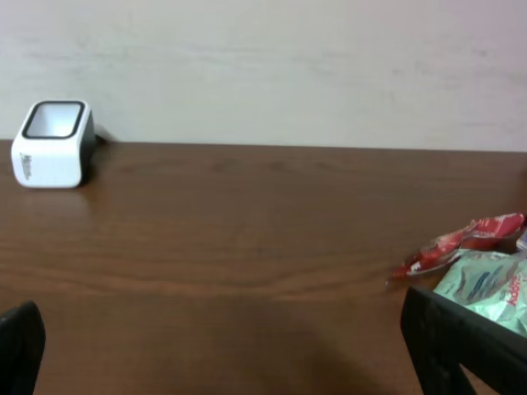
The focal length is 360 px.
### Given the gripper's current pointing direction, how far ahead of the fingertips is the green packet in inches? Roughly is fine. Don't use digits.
Seven inches

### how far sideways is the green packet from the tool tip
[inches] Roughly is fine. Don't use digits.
Nine inches to the right

